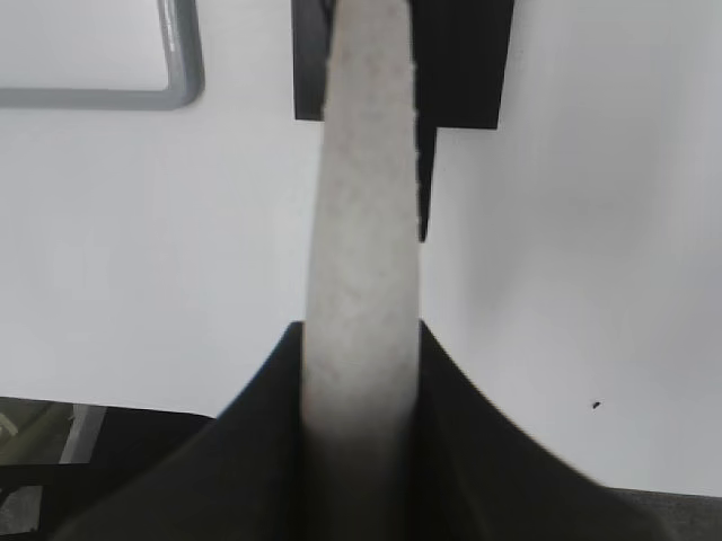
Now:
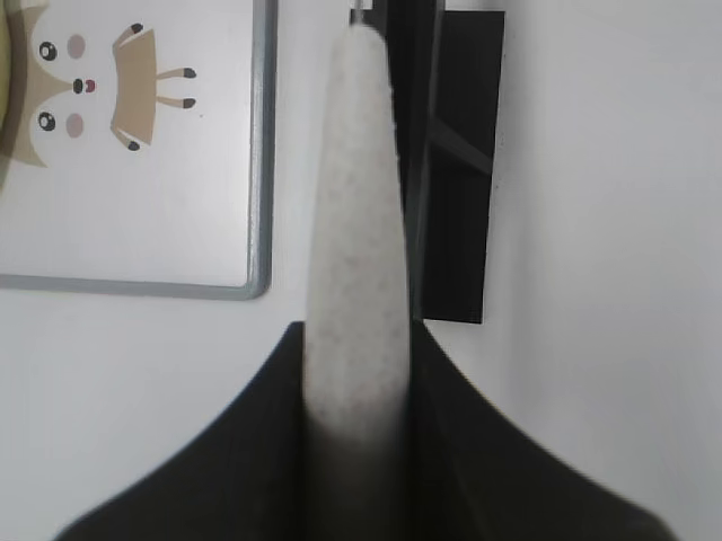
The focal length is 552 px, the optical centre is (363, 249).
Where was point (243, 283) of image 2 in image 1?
[165, 85]
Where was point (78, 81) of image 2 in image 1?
out of view
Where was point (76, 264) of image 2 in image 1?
out of view
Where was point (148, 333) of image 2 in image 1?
[49, 156]
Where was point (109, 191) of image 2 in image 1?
out of view
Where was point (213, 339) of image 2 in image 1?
[139, 163]
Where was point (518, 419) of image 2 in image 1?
[532, 245]
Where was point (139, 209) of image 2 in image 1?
out of view
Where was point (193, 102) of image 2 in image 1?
out of view
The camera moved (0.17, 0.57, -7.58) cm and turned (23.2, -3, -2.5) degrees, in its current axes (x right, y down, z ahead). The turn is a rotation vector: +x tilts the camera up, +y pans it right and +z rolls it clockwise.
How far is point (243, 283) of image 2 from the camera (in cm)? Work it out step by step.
Same point in image 1: (165, 85)
Lens distortion: small
Corrected for the turn = (165, 85) rotated by (-23.2, 3, 2.5) degrees = (206, 307)
Shift in x = 206 - 243 = -37 px
Pixels from centre = 206 - 363 = -157 px
Depth = (focal length * move right - pixels from centre * move ahead) / shift = (552 * 0.17 - (-157) * (-7.58)) / (-37) = (93.84 - 1190.06) / (-37) = -1096.22 / (-37) = 29.6 cm
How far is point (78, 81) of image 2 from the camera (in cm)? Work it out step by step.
Same point in image 1: out of view, so can't triangulate
Depth by eye ≈ 30.9 cm
